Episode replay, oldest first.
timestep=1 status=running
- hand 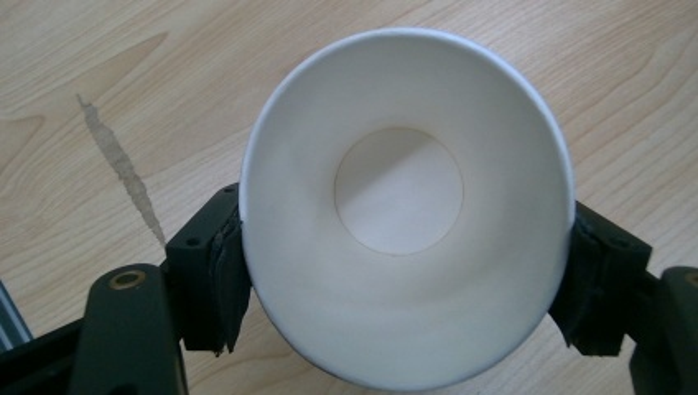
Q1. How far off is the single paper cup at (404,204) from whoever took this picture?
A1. 13.7 cm

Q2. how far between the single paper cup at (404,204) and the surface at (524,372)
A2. 9.3 cm

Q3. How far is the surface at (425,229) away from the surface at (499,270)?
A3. 4.3 cm

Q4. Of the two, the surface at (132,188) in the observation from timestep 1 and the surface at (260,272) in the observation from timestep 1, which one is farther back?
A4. The surface at (132,188) in the observation from timestep 1

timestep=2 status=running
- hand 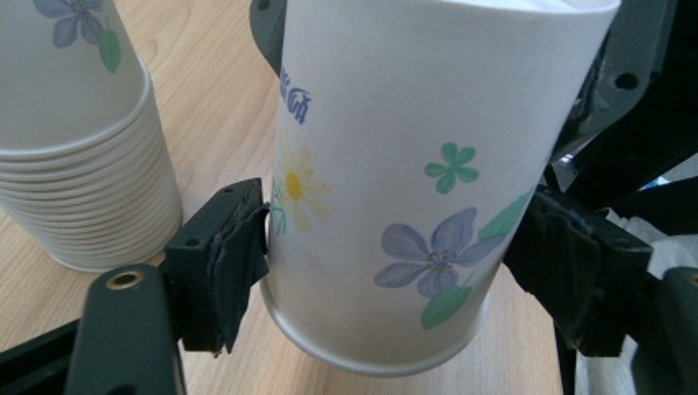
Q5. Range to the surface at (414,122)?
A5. 5.5 cm

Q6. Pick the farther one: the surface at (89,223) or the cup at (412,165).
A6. The surface at (89,223)

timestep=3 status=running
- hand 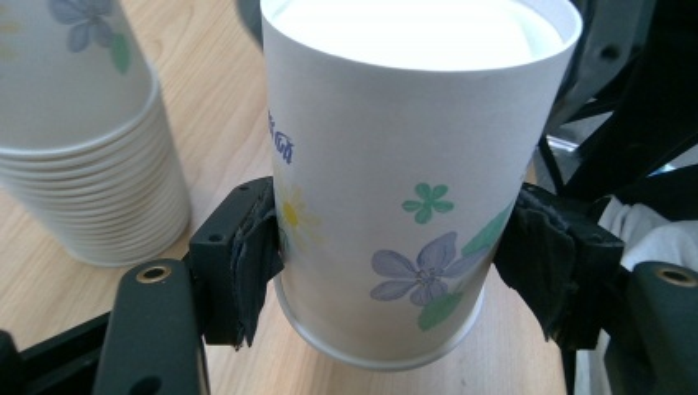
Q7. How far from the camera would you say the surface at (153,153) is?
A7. 16.3 cm

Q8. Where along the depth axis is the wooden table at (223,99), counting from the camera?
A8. 28.9 cm

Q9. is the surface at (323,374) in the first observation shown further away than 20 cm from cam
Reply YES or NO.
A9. NO

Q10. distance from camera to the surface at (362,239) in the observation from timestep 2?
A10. 7.0 cm

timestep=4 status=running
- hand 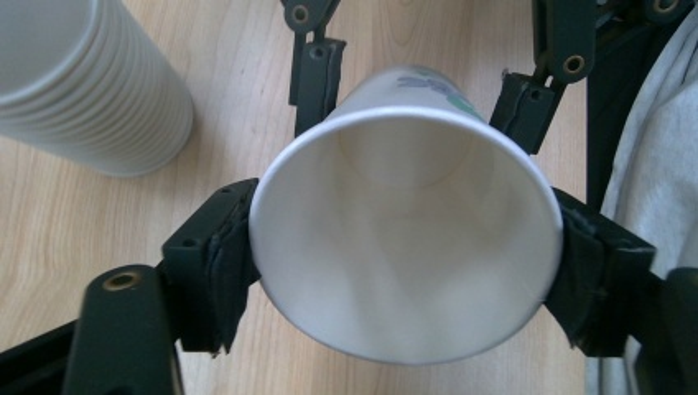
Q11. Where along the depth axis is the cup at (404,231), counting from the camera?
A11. 13.4 cm

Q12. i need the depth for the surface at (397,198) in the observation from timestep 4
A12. 15.8 cm

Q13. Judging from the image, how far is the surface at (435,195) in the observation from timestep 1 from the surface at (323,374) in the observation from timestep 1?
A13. 9.2 cm

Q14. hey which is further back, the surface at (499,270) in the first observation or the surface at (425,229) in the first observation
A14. The surface at (425,229) in the first observation

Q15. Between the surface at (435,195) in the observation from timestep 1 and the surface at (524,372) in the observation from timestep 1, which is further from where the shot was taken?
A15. The surface at (524,372) in the observation from timestep 1

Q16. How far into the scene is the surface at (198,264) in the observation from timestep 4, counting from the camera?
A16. 6.5 cm

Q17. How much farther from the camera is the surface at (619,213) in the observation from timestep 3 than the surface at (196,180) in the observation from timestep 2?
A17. 5.8 cm

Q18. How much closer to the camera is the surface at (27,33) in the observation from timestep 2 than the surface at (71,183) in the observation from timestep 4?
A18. 10.1 cm

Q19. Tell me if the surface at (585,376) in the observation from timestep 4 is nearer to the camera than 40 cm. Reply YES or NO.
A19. YES

